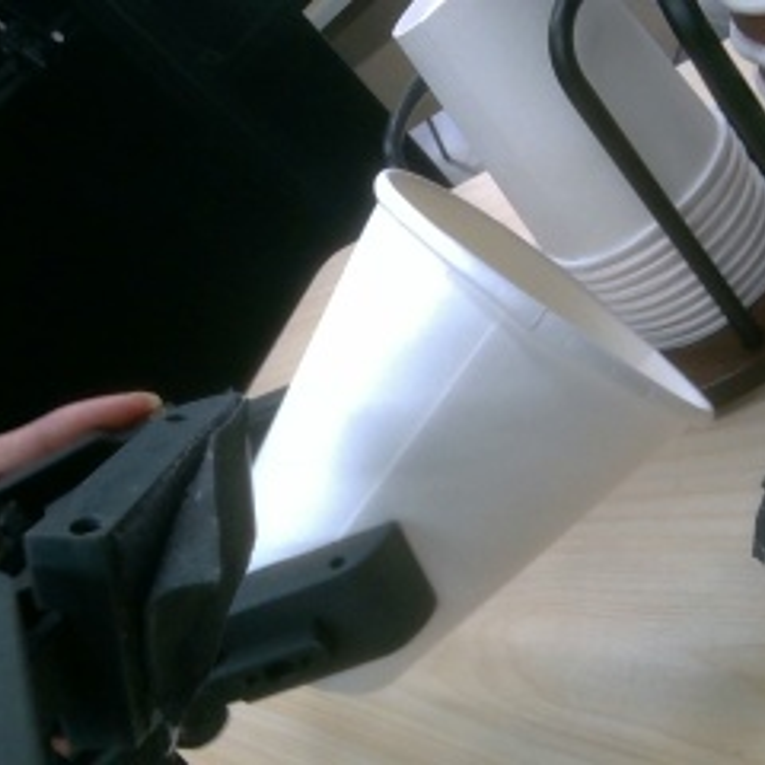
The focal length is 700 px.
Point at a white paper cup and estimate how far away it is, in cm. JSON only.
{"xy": [482, 406], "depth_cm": 11.0}
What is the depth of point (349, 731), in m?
0.262
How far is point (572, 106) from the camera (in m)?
0.195
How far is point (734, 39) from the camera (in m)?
0.155
